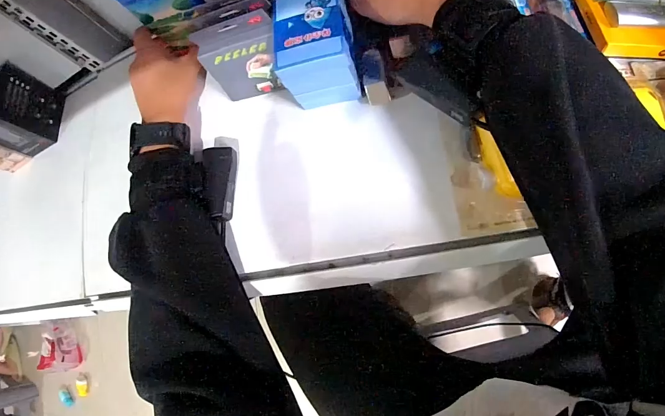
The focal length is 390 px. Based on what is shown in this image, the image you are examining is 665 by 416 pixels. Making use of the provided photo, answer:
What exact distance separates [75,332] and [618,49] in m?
1.757

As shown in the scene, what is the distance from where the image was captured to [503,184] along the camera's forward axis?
27.4 centimetres

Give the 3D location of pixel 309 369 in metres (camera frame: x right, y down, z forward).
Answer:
(-0.036, 0.220, 0.497)

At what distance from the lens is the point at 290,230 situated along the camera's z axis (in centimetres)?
36.0

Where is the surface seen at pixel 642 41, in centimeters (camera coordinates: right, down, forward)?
(31.0, -18.4, 27.2)

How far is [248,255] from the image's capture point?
0.363 meters

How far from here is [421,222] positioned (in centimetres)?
32.8

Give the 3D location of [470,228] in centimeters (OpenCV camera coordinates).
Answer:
(12.0, 1.7, 31.9)

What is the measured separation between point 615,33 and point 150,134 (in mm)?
473

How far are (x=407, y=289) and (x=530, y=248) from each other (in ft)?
2.463

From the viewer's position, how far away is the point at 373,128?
35.8cm

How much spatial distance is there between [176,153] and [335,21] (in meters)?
0.192

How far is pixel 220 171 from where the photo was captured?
1.179 ft

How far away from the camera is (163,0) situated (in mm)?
324

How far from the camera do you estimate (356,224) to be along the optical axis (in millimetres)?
345

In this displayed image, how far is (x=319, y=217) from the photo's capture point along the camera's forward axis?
0.355 metres
